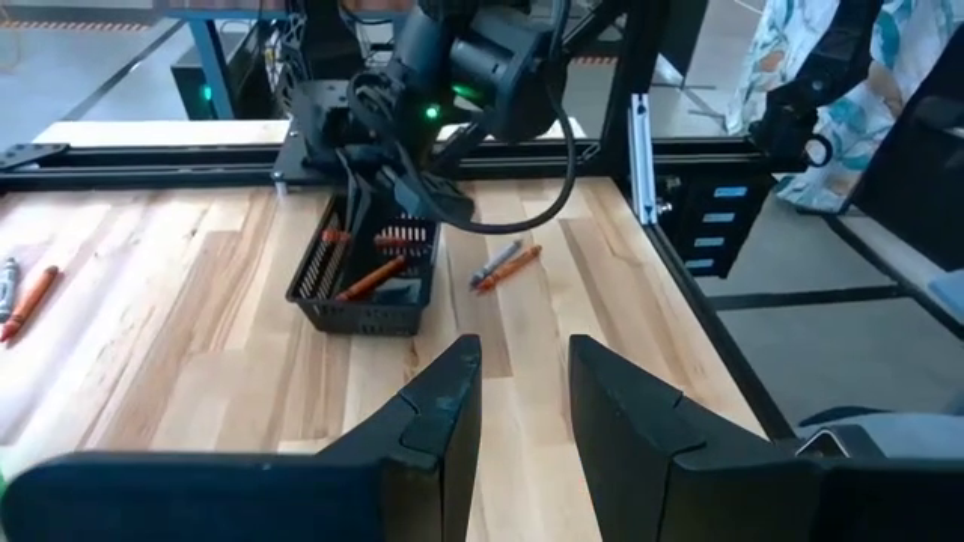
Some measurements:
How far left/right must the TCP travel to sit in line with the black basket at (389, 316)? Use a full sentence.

To be in line with the black basket at (389, 316), the fingertips should slide 8.8 centimeters to the left.

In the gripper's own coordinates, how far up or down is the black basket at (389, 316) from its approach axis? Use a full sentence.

The up/down move of the end effector in its own frame that lines it up with the black basket at (389, 316) is 11.1 centimeters down.

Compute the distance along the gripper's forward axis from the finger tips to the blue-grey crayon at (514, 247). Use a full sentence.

Looking down the gripper's axis, the fingertips are behind the blue-grey crayon at (514, 247) by 40.1 centimeters.

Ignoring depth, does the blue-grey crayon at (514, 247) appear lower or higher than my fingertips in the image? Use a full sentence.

In the image, the blue-grey crayon at (514, 247) appears higher than the fingertips.

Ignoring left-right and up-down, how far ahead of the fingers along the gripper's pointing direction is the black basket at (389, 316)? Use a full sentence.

The gripper's remaining advance to be level with the black basket at (389, 316) is 26.2 centimeters.

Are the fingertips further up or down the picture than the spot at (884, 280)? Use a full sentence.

In the picture, the fingertips appear further down.

